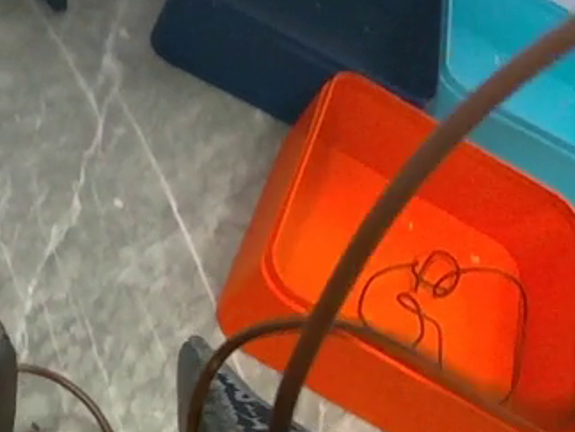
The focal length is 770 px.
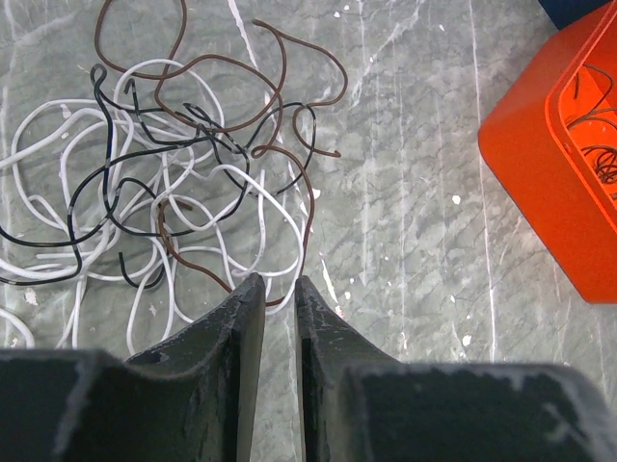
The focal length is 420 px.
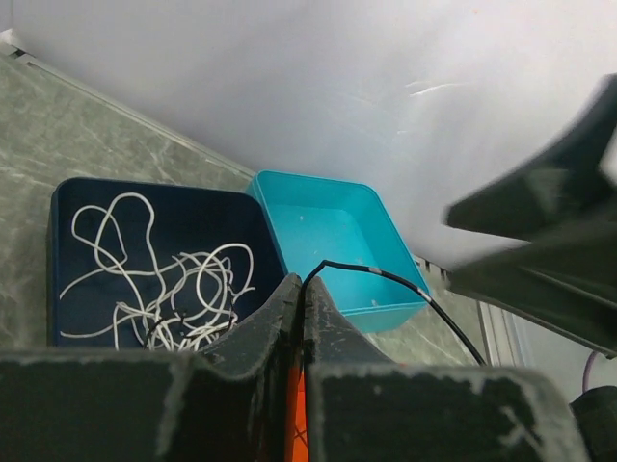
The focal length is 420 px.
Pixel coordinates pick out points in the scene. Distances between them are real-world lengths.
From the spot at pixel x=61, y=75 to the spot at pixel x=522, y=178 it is 51.2 cm.
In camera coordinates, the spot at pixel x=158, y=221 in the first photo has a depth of 42.6 cm.
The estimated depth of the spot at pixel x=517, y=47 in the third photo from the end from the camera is 72.0 cm.
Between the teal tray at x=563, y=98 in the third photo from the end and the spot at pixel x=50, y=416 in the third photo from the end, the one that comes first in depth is the spot at pixel x=50, y=416 in the third photo from the end.
